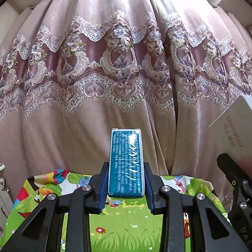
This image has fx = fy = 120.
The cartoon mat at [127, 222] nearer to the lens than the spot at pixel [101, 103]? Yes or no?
Yes
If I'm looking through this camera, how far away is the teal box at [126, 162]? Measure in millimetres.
101 mm
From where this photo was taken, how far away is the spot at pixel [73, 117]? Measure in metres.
0.563 m
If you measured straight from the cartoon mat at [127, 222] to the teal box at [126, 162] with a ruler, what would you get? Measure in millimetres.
411 mm
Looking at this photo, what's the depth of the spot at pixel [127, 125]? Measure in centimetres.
59.3 cm
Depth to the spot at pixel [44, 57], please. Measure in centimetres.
51.8 cm
